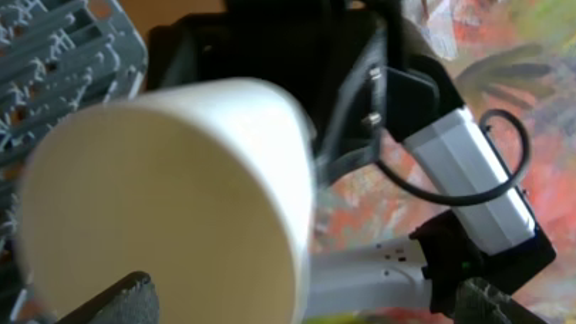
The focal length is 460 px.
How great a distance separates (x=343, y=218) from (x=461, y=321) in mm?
1158

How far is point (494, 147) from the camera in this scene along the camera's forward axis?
36.9 centimetres

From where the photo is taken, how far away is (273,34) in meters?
0.21

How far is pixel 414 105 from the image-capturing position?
0.31m

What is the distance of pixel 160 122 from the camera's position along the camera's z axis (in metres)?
0.10

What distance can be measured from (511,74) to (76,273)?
1063 mm

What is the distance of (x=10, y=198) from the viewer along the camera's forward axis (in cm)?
41.8

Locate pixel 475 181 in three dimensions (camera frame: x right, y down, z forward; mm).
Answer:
(154, 16, 373)

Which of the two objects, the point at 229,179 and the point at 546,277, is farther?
the point at 546,277

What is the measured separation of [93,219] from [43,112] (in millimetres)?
444

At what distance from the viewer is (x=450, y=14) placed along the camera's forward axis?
89.8 centimetres

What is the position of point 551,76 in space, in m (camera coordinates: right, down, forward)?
(0.596, -0.194, 1.005)

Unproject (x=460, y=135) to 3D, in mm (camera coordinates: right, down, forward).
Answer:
(131, -20, 344)

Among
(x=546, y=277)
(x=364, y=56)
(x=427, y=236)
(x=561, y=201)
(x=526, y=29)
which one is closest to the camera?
(x=364, y=56)

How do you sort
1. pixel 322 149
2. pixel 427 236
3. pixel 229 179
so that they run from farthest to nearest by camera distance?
pixel 427 236 → pixel 322 149 → pixel 229 179

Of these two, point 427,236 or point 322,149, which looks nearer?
point 322,149

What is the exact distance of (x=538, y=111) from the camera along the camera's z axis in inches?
42.02

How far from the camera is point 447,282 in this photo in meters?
0.44

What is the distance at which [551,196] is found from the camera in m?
1.26

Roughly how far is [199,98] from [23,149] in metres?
0.41

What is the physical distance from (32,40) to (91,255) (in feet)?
1.52

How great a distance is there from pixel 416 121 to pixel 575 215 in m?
1.25

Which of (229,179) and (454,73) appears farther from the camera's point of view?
(454,73)
